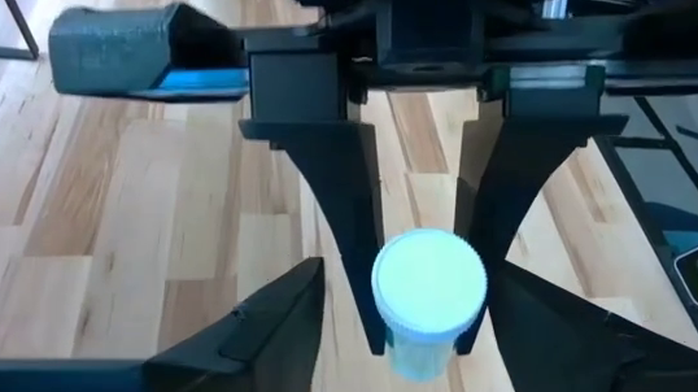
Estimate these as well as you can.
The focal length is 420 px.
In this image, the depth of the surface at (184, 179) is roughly 12.4 inches.
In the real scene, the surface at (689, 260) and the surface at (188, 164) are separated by 16.1 inches, point to point.
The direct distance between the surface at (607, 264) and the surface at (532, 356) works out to 12.7 inches.
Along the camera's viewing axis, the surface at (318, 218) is 12.5 inches out.
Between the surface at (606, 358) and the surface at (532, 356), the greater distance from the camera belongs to the surface at (532, 356).
